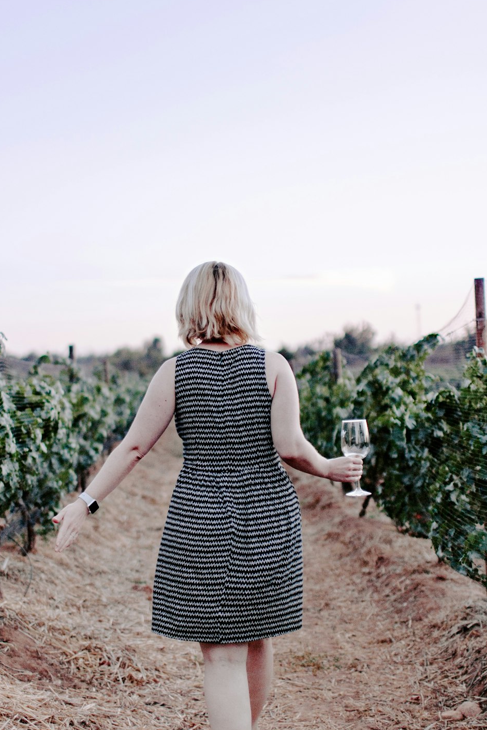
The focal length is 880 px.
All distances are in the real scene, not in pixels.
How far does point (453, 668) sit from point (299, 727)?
3.46 ft

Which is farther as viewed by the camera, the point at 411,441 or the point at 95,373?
the point at 95,373

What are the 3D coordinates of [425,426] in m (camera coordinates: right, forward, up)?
(1.29, 6.34, -0.44)

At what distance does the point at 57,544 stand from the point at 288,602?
2.46 feet

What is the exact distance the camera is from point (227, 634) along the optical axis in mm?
2709

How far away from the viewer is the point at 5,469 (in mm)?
5470

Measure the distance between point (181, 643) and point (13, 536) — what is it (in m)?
2.63

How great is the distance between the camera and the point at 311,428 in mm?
12319

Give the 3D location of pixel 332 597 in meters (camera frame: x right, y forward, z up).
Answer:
(0.65, 6.54, -1.71)

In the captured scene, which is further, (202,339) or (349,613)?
(349,613)

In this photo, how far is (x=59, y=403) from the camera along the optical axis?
24.3 ft

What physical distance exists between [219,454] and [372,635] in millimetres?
3110

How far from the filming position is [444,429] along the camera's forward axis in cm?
607

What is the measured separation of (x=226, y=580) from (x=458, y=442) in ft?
10.9

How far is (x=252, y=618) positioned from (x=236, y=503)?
353mm

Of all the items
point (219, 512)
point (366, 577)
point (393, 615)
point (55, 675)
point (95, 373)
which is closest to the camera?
point (219, 512)

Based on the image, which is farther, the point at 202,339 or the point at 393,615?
the point at 393,615

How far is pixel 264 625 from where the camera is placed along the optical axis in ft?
8.99

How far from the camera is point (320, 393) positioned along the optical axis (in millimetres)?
11799

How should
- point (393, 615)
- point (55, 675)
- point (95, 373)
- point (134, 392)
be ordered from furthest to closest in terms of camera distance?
point (134, 392) > point (95, 373) > point (393, 615) > point (55, 675)

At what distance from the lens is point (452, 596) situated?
5.73 m

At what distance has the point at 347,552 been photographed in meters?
7.91

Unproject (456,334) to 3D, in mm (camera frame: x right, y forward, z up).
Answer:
(1719, 7224, 242)
